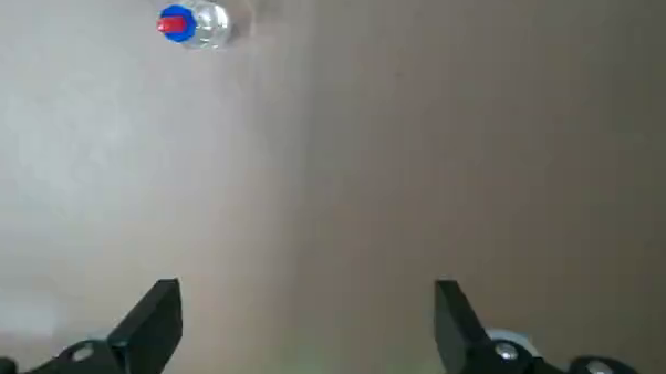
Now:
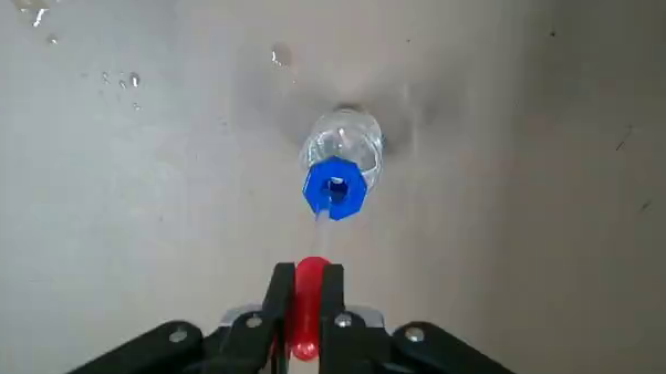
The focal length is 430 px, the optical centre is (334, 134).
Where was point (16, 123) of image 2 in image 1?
out of view
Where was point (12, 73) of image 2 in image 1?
out of view
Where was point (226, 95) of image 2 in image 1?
out of view
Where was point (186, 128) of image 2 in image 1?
[100, 13]
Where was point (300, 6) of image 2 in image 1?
out of view
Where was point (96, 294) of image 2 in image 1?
[28, 140]
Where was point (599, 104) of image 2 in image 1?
[366, 5]
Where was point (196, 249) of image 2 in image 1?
[104, 104]
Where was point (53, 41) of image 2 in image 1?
out of view
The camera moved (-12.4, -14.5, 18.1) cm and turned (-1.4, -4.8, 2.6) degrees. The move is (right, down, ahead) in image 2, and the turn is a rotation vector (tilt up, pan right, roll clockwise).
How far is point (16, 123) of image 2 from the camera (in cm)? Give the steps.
In image 1: out of view, so can't triangulate
Depth by eye ≈ 37.5 cm
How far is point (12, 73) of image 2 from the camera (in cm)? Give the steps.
In image 1: out of view, so can't triangulate
Depth by eye ≈ 36.3 cm
